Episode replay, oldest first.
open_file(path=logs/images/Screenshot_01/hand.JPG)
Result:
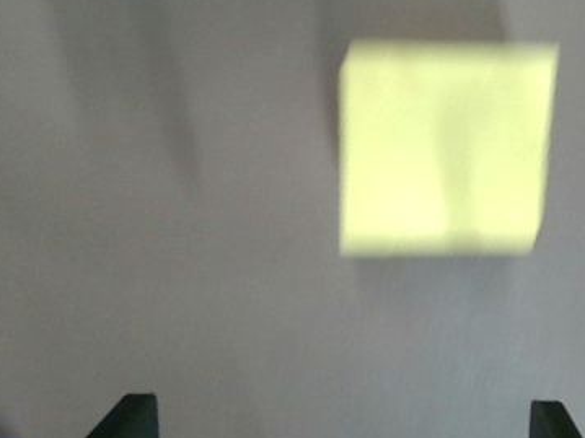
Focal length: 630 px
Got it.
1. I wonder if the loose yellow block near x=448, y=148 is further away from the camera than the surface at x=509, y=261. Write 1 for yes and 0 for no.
0
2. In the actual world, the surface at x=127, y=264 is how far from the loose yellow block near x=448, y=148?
Roughly 15 cm
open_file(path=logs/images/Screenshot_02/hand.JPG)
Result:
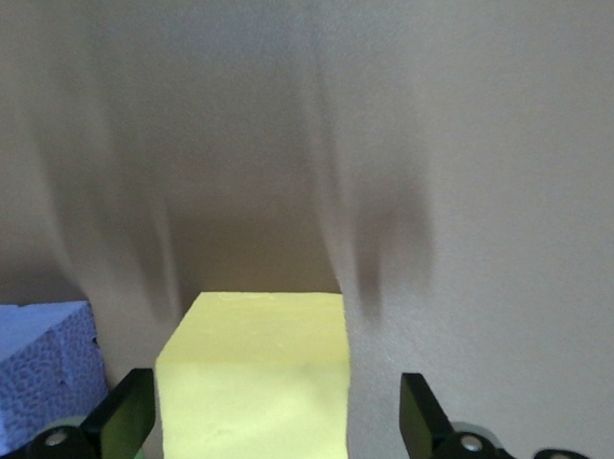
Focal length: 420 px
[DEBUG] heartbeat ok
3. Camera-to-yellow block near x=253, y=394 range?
Roughly 12 cm
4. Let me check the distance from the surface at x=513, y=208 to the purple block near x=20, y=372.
Roughly 20 cm
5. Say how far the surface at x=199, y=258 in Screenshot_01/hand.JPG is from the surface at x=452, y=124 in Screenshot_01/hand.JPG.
Roughly 13 cm
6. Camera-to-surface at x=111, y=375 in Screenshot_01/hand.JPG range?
Roughly 29 cm
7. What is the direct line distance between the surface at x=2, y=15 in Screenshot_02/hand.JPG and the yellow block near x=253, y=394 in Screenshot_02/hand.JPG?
Roughly 17 cm
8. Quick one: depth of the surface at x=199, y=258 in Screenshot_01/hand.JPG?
Roughly 27 cm
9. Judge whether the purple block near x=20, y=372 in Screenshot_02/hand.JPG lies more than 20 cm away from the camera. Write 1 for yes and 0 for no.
0
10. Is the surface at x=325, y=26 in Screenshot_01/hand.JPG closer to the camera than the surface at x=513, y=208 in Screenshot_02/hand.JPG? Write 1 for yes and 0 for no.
0
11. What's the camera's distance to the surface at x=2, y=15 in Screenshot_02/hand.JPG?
Roughly 16 cm
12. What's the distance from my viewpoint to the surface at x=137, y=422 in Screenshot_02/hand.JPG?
Roughly 13 cm
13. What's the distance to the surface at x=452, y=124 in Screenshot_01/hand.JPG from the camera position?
Roughly 18 cm
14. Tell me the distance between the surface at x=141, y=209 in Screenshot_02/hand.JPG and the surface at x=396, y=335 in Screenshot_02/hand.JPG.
Roughly 12 cm
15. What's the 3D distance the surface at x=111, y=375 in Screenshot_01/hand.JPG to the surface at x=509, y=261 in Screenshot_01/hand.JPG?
Roughly 18 cm
